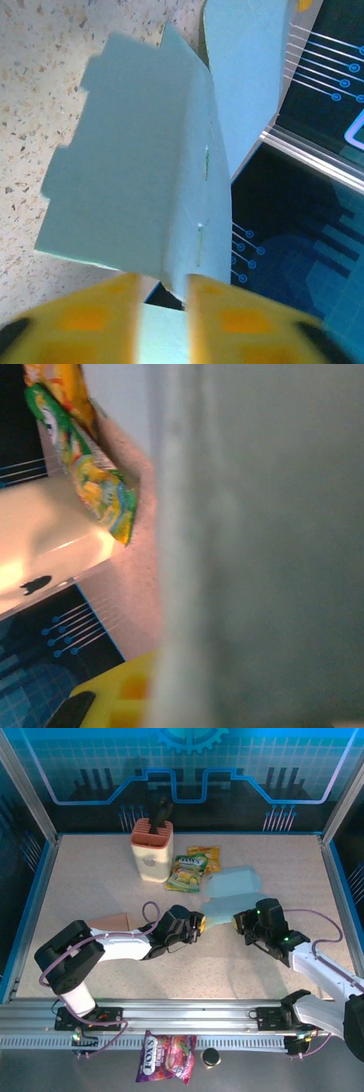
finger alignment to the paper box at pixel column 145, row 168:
Left by 0.3 inches / up by 1.1 inches
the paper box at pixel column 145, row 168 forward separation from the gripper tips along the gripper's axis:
1.3 inches
